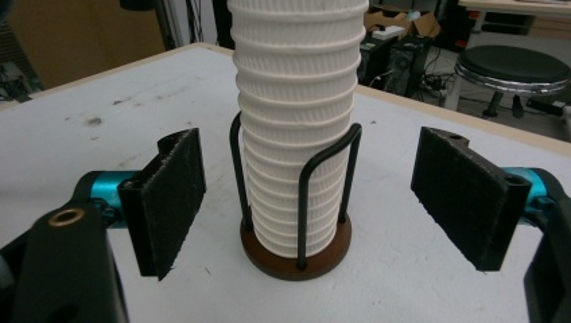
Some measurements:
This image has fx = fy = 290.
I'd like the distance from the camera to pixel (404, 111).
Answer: Somewhere near 47 cm.
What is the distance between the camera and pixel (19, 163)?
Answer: Its depth is about 39 cm.
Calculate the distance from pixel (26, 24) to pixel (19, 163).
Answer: Around 167 cm.
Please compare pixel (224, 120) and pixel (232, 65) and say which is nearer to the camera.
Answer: Pixel (224, 120), by the look of it.
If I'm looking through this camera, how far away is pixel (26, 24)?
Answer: 152 cm or so.
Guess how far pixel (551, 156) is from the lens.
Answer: The camera is 38 cm from pixel (551, 156).
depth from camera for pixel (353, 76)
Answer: 17 cm.
